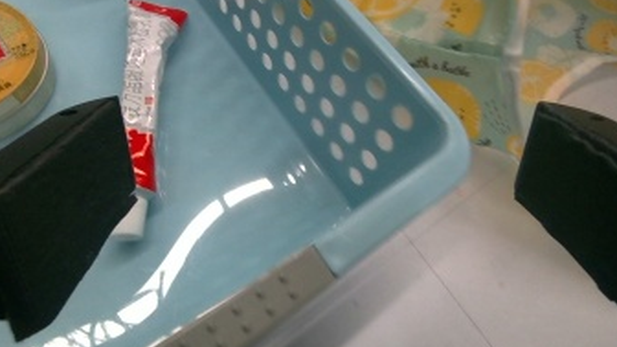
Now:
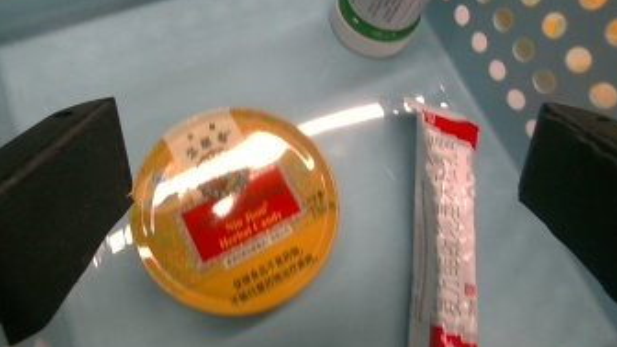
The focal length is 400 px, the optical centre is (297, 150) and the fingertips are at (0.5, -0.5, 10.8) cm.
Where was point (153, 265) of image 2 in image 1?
out of view
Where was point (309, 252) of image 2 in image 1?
[8, 80]
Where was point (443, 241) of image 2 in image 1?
[129, 71]
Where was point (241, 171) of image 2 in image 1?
out of view
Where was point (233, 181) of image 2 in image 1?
out of view
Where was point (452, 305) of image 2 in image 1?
[133, 111]
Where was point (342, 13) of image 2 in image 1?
out of view
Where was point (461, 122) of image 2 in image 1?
[170, 8]
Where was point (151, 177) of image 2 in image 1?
out of view
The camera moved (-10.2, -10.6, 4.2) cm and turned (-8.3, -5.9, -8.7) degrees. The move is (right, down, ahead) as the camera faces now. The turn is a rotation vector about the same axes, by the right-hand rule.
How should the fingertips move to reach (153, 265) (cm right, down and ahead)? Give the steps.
Same point in image 1: out of view, so can't triangulate
Depth ~ 12.5 cm
Right of the camera = (x - centre x) * depth / focal length = (153 - 297) * 12.5 / 400 = -4.5 cm
Down from the camera = (y - centre y) * depth / focal length = (265 - 150) * 12.5 / 400 = 3.6 cm
Offset = (right, down, depth) - fingertips = (-4.5, 3.6, 12.5) - (0.5, -0.5, 10.8) = (-5.0, 4.1, 1.7) cm
Is that point where the fingertips would close? no
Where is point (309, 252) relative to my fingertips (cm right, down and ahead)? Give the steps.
Same point in image 1: (8, 80)
Lens distortion: small
With the camera's turn undone = (8, 80) rotated by (8.3, 5.9, 8.7) degrees = (73, -15)
Shift in y = -15 - 252 = -267 px
Pixels from centre = -15 - 150 = -165 px
Depth = (focal length * move down - pixels from centre * move ahead) / shift = (400 * (-10.6) - (-165) * 4.2) / (-267) = (-4240 - (-693)) / (-267) = -3547 / (-267) = 13.3 cm
Right of the camera = (x - centre x) * depth / focal length = (309 - 297) * 13.3 / 400 = 0.4 cm
Down from the camera = (y - centre y) * depth / focal length = (252 - 150) * 13.3 / 400 = 3.4 cm
Offset = (right, down, depth) - fingertips = (0.4, 3.4, 13.3) - (0.5, -0.5, 10.8) = (-0.1, 3.9, 2.5) cm
Is that point where the fingertips would close? no
